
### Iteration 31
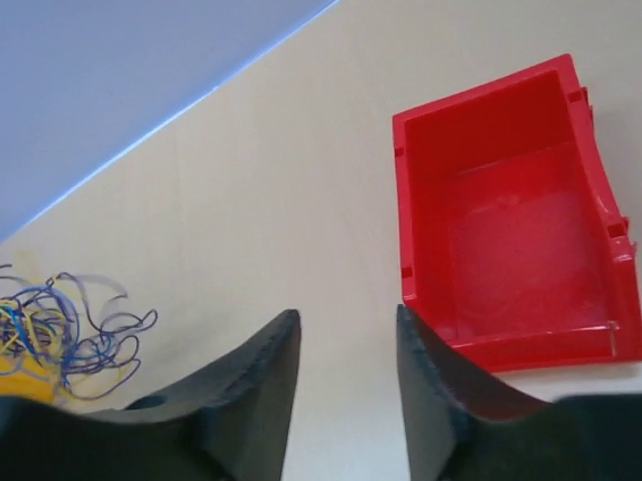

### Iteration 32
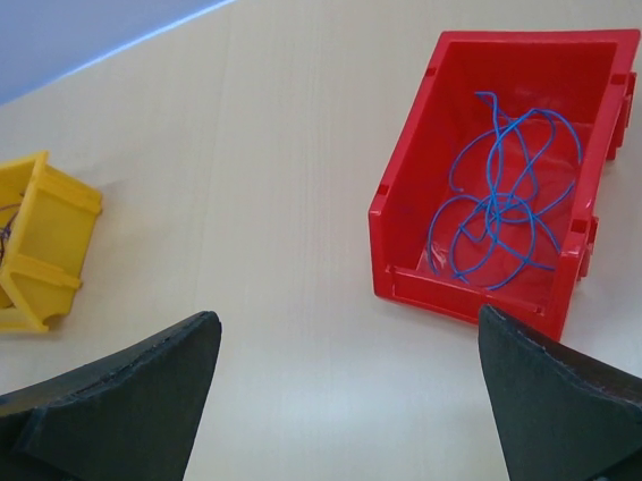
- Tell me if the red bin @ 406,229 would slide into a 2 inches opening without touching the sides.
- Nope.
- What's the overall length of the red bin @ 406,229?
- Around 7.1 inches long.
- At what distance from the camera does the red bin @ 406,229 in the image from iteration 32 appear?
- The camera is 11.9 inches from the red bin @ 406,229 in the image from iteration 32.
